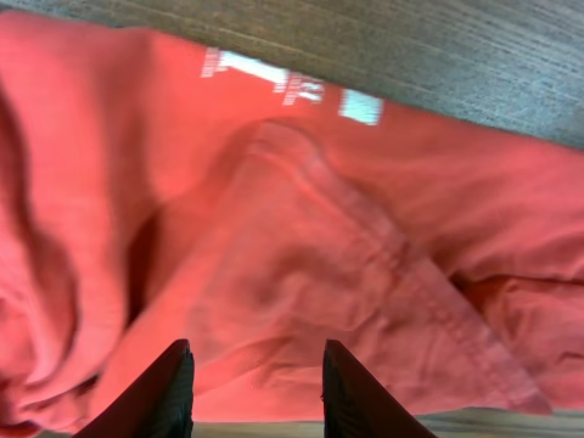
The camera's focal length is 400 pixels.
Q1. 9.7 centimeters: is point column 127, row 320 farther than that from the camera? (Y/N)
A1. Y

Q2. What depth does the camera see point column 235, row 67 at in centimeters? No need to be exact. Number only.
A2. 13

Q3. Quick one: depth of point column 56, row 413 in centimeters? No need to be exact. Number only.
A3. 16

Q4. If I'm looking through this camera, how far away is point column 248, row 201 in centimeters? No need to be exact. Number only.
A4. 15

